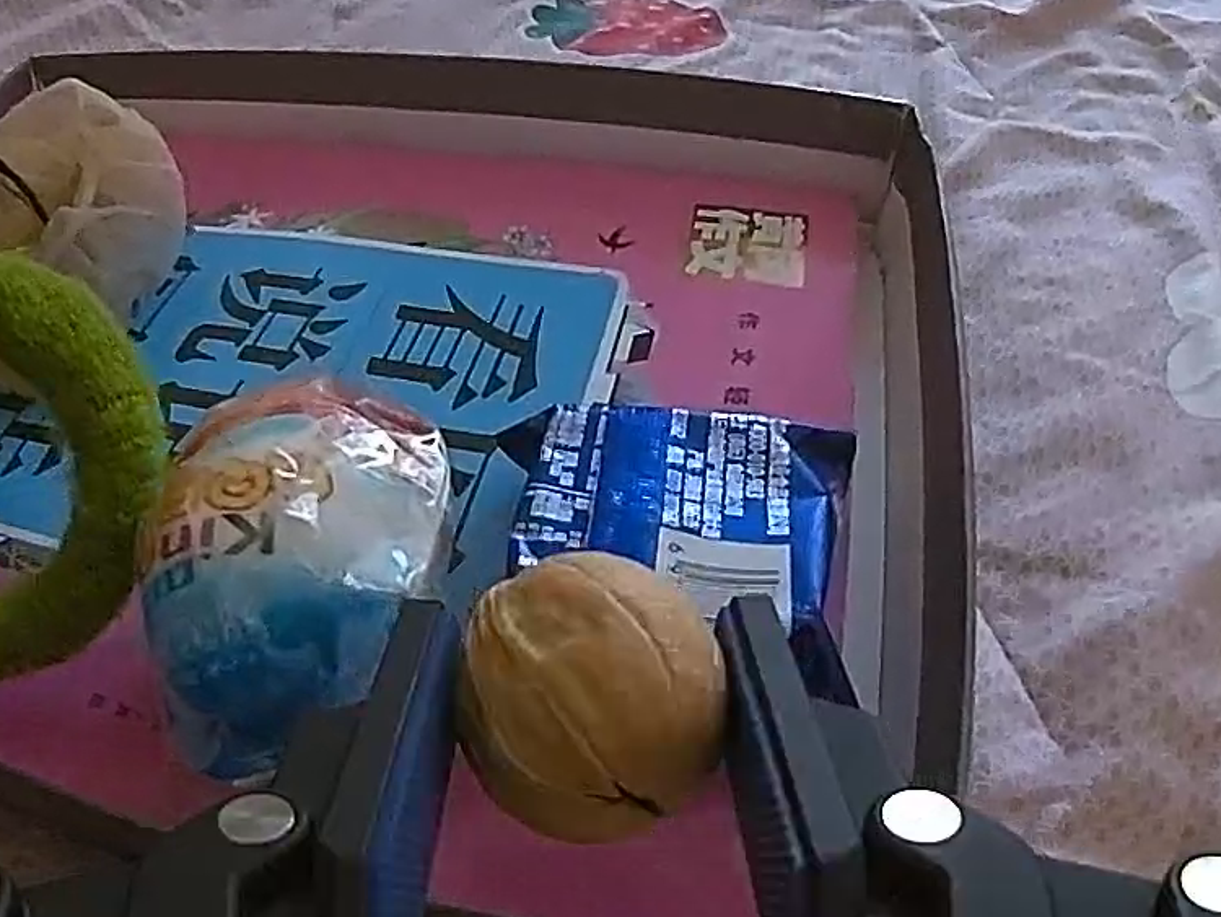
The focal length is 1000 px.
If this photo were flipped left-to-right, would the blue snack packet located at (687, 497) be to the right or left of the blue-and-white egg toy? -> Left.
Which border of the image, left or right, is nearer to the blue-and-white egg toy? -> Left.
If both were the same real size, which would look bigger in the photo: the blue snack packet located at (687, 497) or the walnut? -> The walnut.
With only the camera's flash lighting them and equally reflective surfaces, which should I tell someone will look dimmer, the blue snack packet located at (687, 497) or the walnut? -> The blue snack packet.
